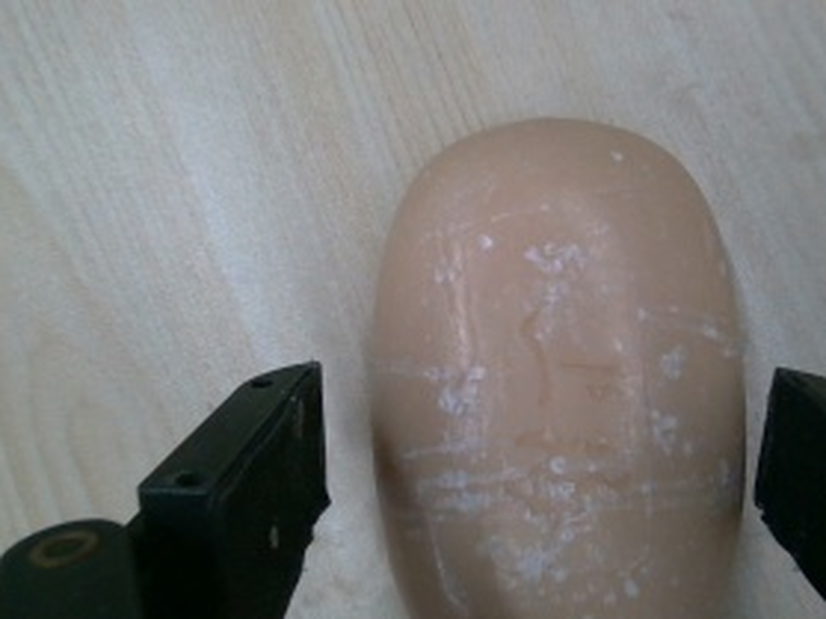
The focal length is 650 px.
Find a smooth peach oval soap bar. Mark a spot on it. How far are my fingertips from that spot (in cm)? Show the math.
Where the fingertips would meet: pixel (529, 392), depth ≈ 11.2 cm
Smooth peach oval soap bar: pixel (561, 407), depth ≈ 9.2 cm
Ahead = object depth - fingertip depth = 9.2 - 11.2 = -2.0 cm
Right of the fingertips ≈ 0.3 cm
Down from the fingertips ≈ 0.1 cm
Straight-line distance = sqrt(ahead^2 + right^2 + down^2) = sqrt((-2.0)^2 + 0.3^2 + 0.1^2) = 2.0 cm
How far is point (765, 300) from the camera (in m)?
0.12
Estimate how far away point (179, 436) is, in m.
0.12
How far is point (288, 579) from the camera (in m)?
0.08
